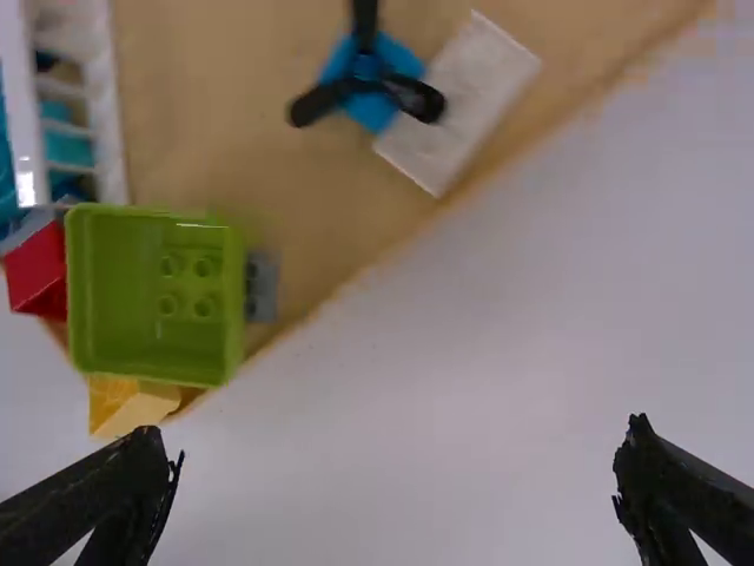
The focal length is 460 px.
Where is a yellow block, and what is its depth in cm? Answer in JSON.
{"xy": [136, 405], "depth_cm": 18.7}
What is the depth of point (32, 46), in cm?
17.0
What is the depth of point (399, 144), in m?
0.179
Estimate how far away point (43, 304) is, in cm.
19.8
